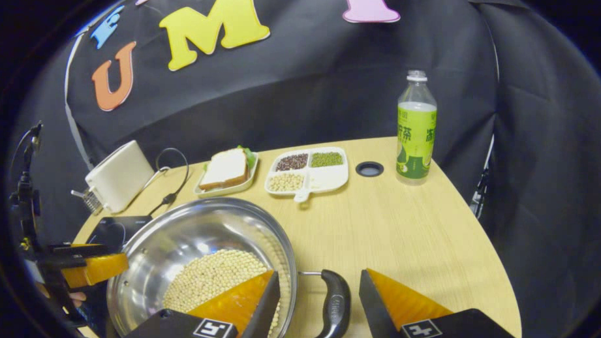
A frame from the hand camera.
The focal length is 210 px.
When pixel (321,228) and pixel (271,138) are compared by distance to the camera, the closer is pixel (321,228).
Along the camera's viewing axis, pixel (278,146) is 68.1 cm out.
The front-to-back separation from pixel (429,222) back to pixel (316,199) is 10.4 cm.
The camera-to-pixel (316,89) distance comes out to 57.4 cm.
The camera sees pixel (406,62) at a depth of 49.1 cm.
